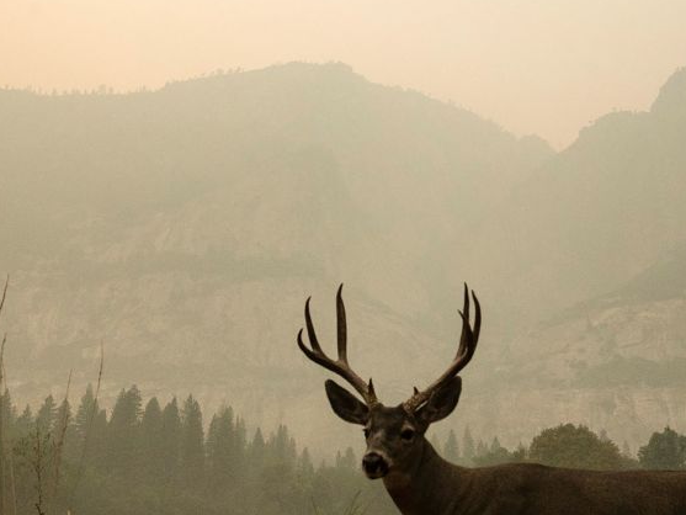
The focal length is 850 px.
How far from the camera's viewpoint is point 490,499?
6.05 metres

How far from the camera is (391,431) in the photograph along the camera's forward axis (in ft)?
21.2

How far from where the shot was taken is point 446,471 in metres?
6.48

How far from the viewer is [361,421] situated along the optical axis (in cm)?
683

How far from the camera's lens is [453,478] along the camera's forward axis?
21.0 feet

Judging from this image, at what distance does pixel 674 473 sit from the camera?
19.7 feet

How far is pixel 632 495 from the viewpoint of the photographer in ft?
19.0

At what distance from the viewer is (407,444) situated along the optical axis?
21.2 feet
